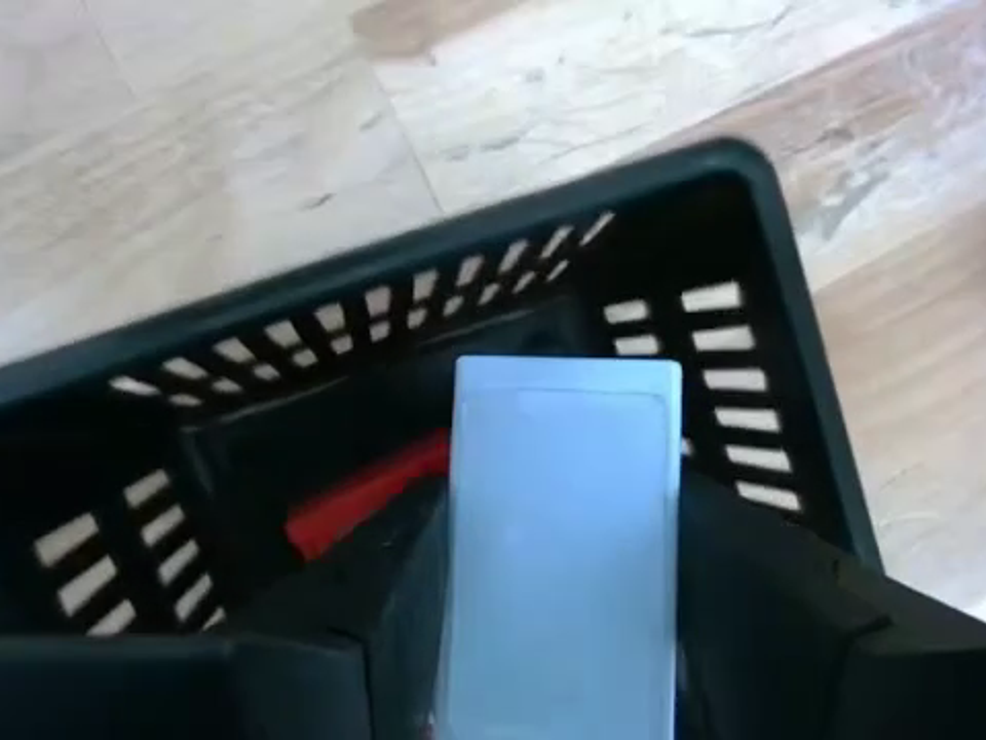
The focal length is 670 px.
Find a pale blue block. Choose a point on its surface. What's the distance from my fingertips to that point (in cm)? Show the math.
Where the fingertips would meet: at (551, 492), depth ≈ 11.0 cm
Pale blue block: at (561, 512), depth ≈ 9.4 cm
Ahead = object depth − fingertip depth = 9.4 − 11.0 = -1.6 cm
Right of the fingertips ≈ 0.0 cm
Down from the fingertips ≈ 0.0 cm
Total distance = √(ahead² + right² + down²) = √((-1.6)² + 0.0² + 0.0²) = 1.6 cm
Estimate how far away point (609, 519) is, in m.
0.09
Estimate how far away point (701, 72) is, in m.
0.14
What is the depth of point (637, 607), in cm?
9.3
